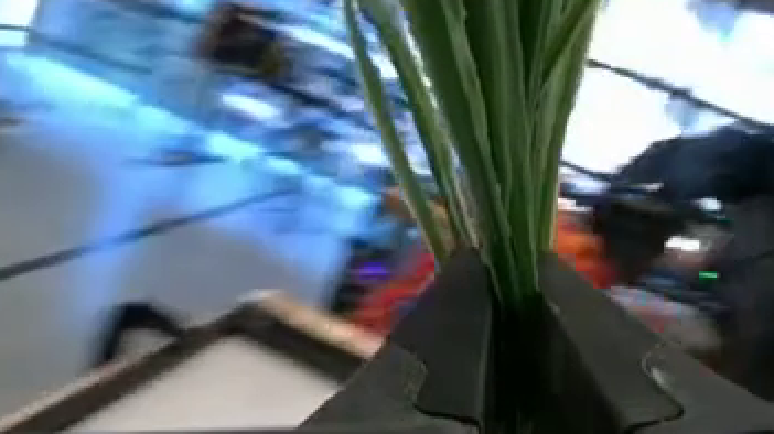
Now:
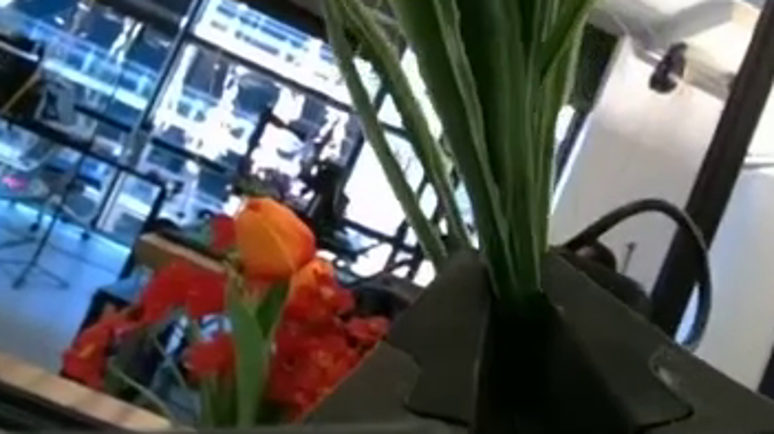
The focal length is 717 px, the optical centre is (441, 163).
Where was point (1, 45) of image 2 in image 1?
[248, 19]
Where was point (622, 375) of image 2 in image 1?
on the gripper
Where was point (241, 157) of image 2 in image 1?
hidden
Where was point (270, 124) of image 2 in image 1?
hidden
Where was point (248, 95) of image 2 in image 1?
hidden
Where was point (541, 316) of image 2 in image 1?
on the gripper
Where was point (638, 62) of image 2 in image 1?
out of view
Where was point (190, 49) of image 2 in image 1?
hidden
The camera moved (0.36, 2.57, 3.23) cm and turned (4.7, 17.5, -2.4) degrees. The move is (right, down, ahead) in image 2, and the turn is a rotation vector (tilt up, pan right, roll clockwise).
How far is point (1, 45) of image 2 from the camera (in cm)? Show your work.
Match in image 1: (248, 19)
Lens distortion: small
Corrected for the turn = (248, 19) rotated by (-4.7, -17.5, 2.4) degrees = (-6, 50)
Disparity in x = -6 - 1 = -7 px, too small to triangulate
Depth ~ 353.7 cm
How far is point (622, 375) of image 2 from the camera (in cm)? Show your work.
Match in image 1: it moves with the camera, so can't triangulate
Depth ~ 6.7 cm
